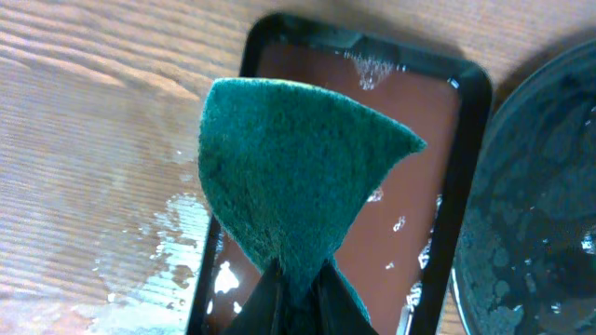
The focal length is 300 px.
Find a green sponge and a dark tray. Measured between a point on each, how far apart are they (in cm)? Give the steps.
Green sponge: at (301, 150), depth ≈ 8.6 cm
Dark tray: at (282, 28), depth ≈ 22.6 cm
Gap in the image plane ≈ 10.1 cm
Depth gap = 22.6 - 8.6 = 14.0 cm
Total distance = √(gap in the image plane² + depth gap²) = √(10.1² + 14.0²) = 17.3 cm
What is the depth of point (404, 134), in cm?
9.0
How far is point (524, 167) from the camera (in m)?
0.270
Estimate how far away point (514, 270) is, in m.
0.275
